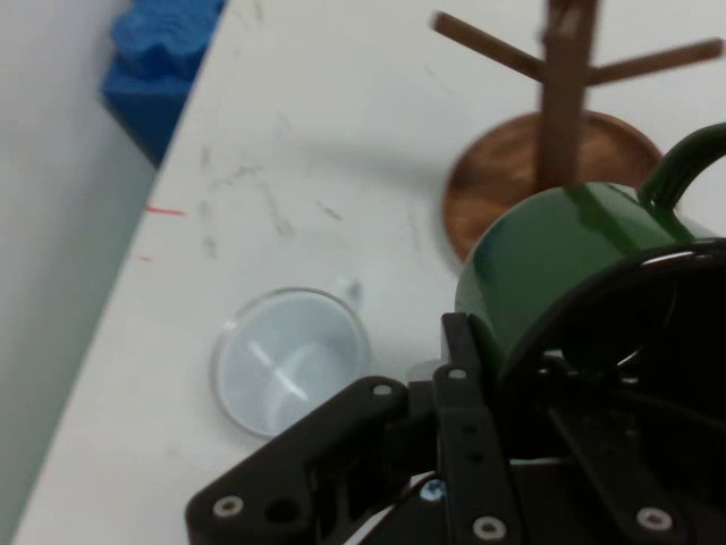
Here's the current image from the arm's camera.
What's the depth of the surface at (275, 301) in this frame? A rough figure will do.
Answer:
about 39 centimeters
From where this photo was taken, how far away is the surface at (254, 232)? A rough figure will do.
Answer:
about 50 centimeters
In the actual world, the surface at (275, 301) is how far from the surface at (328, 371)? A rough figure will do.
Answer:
about 7 centimeters
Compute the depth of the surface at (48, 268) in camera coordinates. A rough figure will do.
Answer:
about 66 centimeters
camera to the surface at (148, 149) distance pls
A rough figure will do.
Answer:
about 78 centimeters
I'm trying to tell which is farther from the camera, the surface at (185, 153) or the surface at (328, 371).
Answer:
the surface at (185, 153)
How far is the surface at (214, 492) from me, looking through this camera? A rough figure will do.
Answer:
about 11 centimeters
